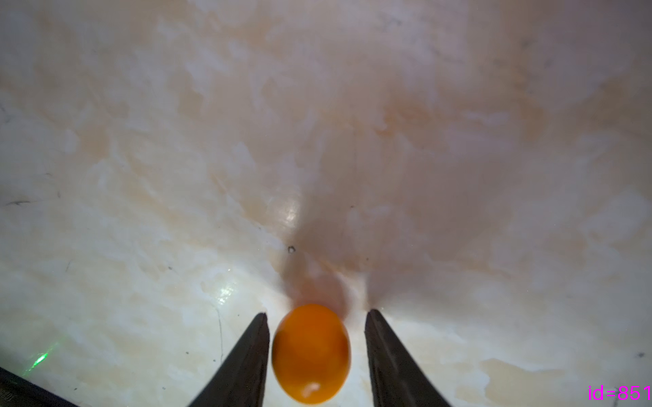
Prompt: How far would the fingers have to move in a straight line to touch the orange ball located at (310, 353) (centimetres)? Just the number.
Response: 1.2

